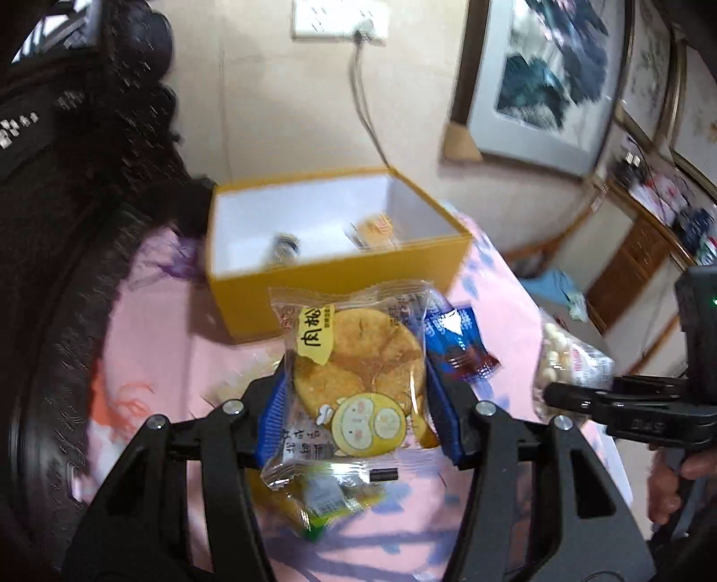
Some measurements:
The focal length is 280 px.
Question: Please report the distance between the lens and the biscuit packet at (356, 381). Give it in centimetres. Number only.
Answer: 9.7

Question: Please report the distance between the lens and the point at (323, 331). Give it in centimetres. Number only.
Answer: 10.9

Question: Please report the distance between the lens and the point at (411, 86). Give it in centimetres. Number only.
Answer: 44.8

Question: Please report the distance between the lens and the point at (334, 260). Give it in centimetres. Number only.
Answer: 27.6

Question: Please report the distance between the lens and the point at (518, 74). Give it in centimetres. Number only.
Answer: 41.1

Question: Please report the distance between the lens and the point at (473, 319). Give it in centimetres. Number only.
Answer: 31.8

